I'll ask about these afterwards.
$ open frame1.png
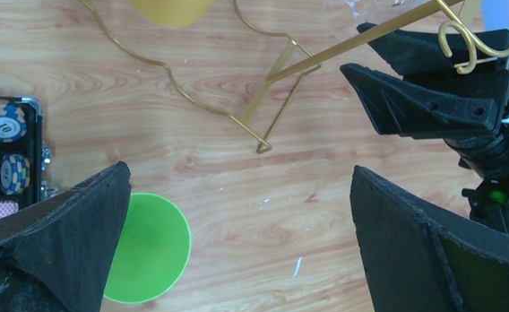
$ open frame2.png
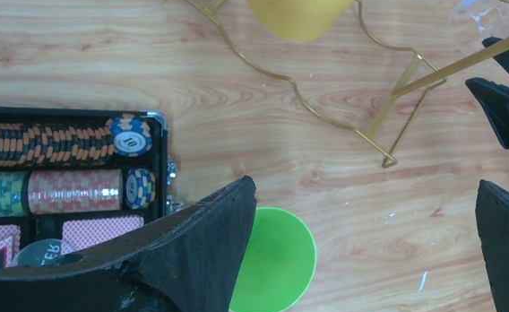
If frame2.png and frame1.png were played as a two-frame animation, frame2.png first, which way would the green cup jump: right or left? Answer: Left.
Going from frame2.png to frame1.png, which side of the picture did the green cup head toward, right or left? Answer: Left.
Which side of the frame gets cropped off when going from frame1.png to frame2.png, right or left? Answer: Right.
